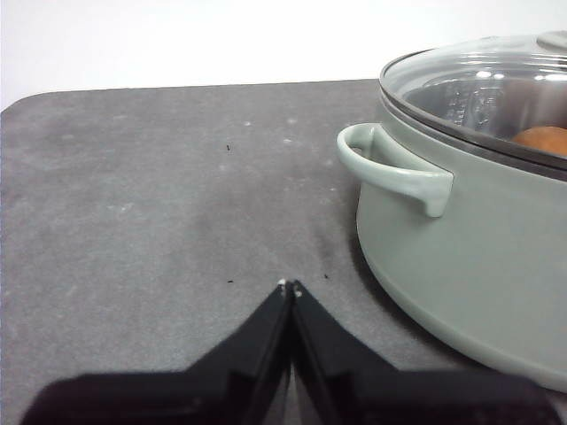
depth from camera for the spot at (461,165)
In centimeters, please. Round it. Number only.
19
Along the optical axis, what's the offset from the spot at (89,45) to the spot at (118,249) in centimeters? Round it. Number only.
-34
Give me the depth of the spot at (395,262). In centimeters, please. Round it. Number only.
25
